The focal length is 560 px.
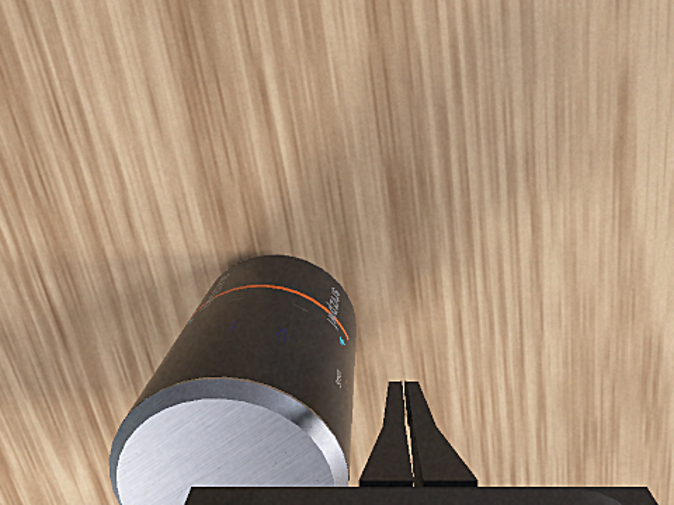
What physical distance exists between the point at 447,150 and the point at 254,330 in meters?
0.115

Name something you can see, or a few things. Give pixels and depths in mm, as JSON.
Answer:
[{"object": "can", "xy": [247, 390], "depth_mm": 163}]

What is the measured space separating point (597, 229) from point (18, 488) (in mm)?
333

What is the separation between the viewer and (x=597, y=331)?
10.56 inches

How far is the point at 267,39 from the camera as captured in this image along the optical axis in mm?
231

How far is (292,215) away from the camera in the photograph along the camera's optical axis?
256mm

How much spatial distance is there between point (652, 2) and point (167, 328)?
256 millimetres

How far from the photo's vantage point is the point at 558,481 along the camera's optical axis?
0.301m

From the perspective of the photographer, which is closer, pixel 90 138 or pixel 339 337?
pixel 339 337

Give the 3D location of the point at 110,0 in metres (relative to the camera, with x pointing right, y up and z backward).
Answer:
(-0.090, 0.100, -0.230)

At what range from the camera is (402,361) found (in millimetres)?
280

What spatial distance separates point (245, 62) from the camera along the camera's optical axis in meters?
0.235

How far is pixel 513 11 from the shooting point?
22.2cm

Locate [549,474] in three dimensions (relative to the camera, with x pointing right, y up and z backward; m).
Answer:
(0.115, -0.120, -0.299)

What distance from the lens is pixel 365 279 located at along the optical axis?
10.45 inches

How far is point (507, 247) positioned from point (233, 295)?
125 mm
